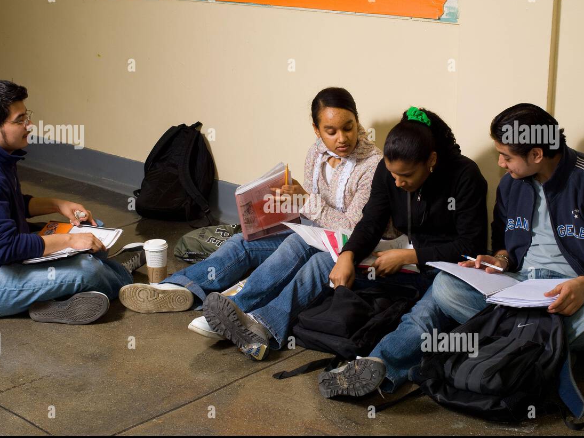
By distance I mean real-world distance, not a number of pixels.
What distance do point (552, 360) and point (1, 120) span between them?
2.46m

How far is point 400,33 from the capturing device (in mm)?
3626

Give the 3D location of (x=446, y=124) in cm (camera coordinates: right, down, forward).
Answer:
(63, -39, 305)

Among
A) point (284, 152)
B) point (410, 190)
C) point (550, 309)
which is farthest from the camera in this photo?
point (284, 152)

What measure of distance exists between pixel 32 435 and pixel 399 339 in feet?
4.45

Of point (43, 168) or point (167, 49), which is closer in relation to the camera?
point (167, 49)

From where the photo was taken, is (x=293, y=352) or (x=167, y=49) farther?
(x=167, y=49)

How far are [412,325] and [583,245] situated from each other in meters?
0.70

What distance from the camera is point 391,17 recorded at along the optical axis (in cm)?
364

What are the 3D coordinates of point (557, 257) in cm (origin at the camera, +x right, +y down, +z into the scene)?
(102, 15, 285)

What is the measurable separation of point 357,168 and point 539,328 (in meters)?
1.15

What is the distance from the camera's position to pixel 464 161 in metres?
3.04

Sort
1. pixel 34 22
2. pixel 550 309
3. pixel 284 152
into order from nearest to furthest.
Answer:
pixel 550 309, pixel 284 152, pixel 34 22

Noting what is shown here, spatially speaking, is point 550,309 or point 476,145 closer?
point 550,309

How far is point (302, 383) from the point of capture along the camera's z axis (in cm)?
284

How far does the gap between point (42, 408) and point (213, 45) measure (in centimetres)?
261

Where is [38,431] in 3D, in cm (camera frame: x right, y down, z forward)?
(-88, 74, 256)

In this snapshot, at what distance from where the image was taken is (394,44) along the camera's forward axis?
3.66 metres

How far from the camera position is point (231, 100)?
4.61 meters

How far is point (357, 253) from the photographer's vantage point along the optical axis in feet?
10.3

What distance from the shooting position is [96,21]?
5.28m

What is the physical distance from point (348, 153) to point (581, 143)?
0.98 metres

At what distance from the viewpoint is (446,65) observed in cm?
348
